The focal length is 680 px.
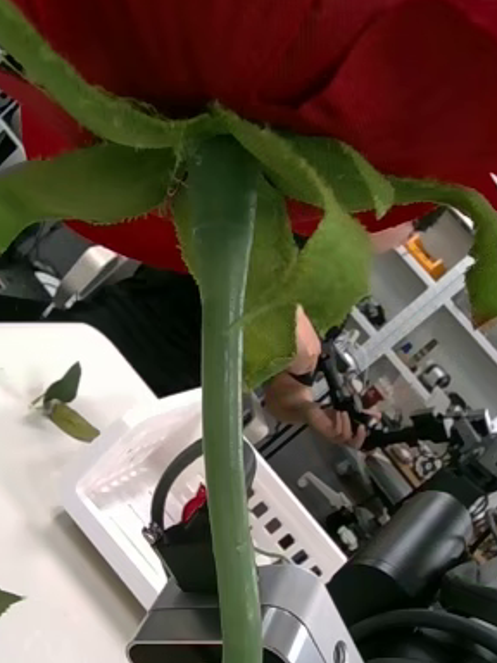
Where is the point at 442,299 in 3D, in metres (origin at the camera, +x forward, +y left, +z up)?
(5.030, -1.396, 0.217)

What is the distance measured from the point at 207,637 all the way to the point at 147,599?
479mm

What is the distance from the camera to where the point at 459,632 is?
0.204 metres

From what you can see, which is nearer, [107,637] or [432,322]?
[107,637]

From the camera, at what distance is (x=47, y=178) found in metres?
0.100

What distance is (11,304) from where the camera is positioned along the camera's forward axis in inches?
91.21

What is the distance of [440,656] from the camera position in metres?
0.201

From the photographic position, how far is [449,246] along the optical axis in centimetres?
518.3

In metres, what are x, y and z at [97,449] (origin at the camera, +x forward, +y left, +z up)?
(0.590, 0.134, -0.106)

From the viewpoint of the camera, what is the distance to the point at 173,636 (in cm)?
13.4

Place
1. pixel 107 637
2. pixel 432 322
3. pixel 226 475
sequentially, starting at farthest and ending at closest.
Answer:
1. pixel 432 322
2. pixel 107 637
3. pixel 226 475

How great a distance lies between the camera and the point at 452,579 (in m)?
0.234

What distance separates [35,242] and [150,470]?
7.350 ft

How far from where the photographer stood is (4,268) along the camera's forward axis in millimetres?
2404

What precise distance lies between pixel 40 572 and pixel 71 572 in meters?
0.036

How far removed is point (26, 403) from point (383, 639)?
569mm

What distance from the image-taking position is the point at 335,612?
5.54 inches

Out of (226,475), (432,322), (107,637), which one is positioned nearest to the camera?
(226,475)

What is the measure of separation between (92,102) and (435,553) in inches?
8.95

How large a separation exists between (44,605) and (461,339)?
4.813 meters

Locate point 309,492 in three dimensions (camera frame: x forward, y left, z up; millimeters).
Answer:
(3497, -319, -849)
